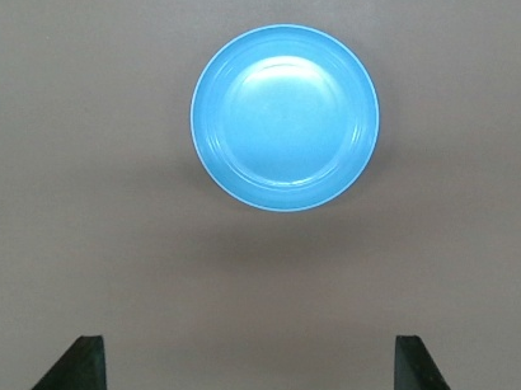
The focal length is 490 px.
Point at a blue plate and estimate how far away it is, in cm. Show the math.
Pixel: (285, 116)
Edge pixels: (189, 118), (379, 118)
Size in pixels = 379 - 189 = 190 px
Actual size: about 20.0 cm
Depth = focal length * actual size / size in pixels = 490 * 20.0 / 190 = 51.6 cm
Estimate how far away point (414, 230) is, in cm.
56.7
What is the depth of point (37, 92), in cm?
53.8
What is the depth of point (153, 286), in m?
0.583
